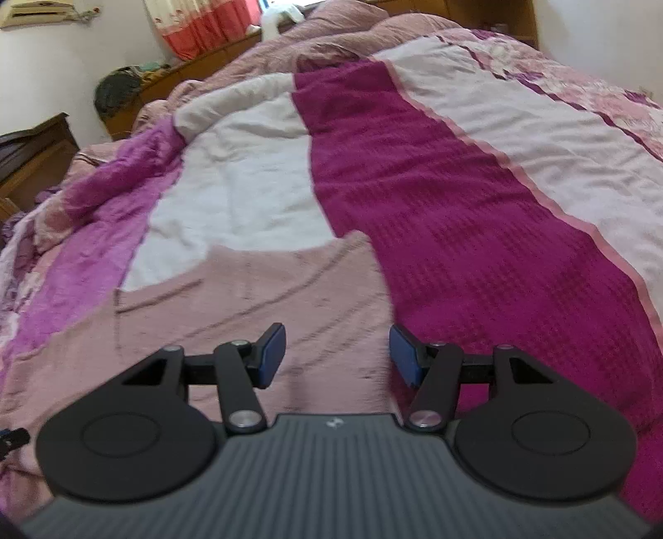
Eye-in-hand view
The Euclidean distance from pixel 240,197 to the sweater at 248,299 measures 17.7 cm.
The Euclidean distance from pixel 246,44 to pixel 545,86 measures 209.2 cm.
The Euclidean distance from pixel 182,76 to pixel 197,172 measures 195.5 cm.
The Euclidean distance from pixel 141,89 to pixel 473,23 measures 244.2 cm.
Of the sweater at 248,299 and pixel 141,89, nearest the camera position is the sweater at 248,299.
The estimated depth of pixel 197,172 from the camera is 51.1 cm.
